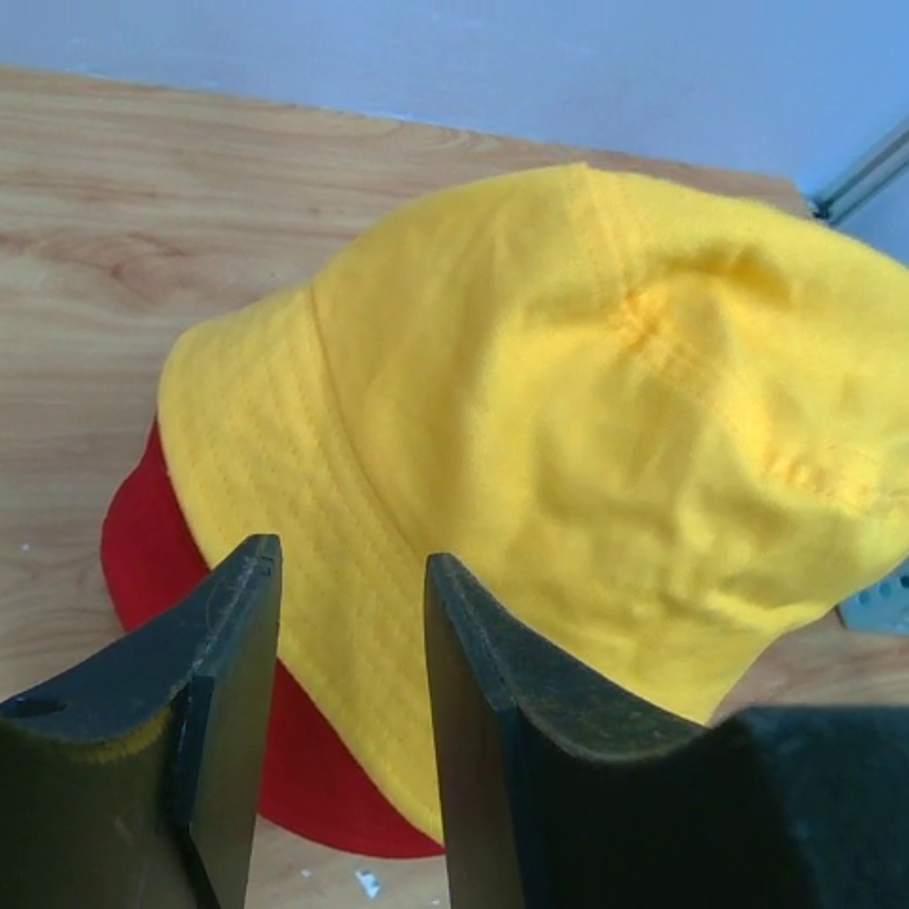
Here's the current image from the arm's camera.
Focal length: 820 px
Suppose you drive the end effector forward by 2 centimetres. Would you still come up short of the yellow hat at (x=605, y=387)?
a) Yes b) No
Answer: a
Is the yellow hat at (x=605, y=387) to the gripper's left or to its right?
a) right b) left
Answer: a
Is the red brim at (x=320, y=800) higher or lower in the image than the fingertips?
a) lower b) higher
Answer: a
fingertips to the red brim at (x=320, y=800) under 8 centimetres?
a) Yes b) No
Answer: b
